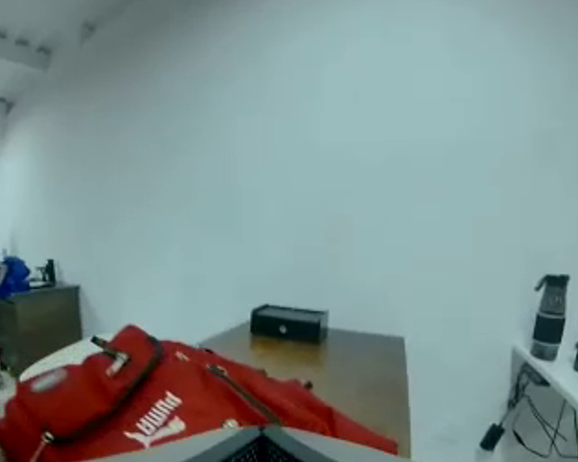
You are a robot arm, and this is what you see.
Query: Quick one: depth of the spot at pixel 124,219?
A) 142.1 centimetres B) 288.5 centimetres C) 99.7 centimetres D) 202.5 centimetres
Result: A
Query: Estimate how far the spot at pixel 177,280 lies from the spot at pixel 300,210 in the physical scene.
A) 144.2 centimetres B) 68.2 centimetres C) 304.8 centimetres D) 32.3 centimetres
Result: B
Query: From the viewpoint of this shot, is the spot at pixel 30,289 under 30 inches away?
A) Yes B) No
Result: B
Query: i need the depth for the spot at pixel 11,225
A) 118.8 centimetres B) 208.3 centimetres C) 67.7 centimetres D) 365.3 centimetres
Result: B
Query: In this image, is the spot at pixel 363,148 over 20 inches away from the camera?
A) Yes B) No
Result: A
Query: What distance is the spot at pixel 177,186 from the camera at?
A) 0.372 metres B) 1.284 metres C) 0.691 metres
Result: B
